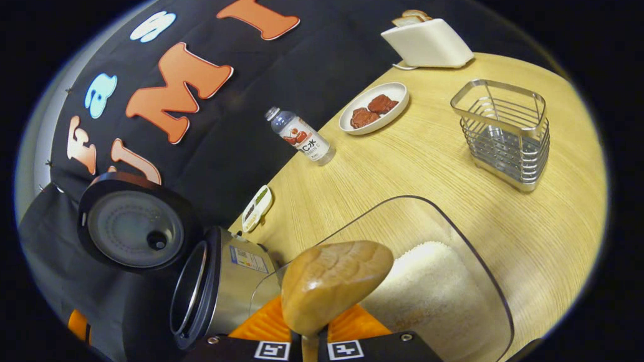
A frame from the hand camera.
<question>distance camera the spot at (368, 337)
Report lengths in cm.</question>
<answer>approx. 6.7 centimetres</answer>
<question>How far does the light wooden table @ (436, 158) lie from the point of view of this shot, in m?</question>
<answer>approx. 0.246 metres</answer>
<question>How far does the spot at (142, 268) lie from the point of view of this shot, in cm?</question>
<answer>approx. 23.6 centimetres</answer>
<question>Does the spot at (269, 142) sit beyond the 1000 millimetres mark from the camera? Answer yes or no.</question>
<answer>no</answer>
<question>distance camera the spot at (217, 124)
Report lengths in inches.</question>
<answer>approx. 22.4 inches</answer>
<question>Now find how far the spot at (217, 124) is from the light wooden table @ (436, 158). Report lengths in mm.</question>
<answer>approx. 618 millimetres</answer>
